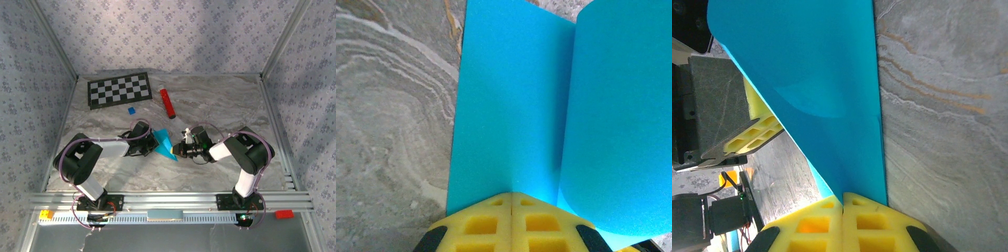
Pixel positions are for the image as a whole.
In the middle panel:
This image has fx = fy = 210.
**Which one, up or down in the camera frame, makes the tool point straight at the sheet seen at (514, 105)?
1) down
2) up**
2)

